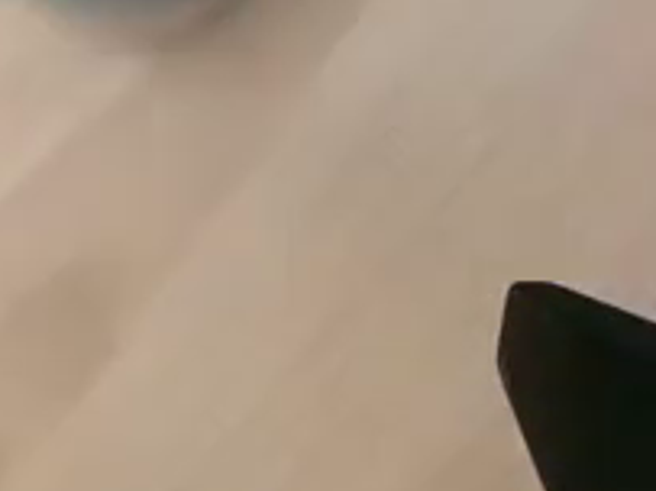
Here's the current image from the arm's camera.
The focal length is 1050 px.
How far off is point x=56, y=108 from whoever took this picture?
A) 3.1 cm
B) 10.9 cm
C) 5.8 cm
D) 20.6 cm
D
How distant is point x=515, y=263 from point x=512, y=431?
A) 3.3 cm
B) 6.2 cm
A
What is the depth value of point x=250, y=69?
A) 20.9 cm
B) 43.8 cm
A
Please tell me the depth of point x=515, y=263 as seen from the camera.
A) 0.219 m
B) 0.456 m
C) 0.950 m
A
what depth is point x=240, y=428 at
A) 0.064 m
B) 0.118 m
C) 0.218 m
C
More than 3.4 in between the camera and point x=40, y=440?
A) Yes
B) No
A
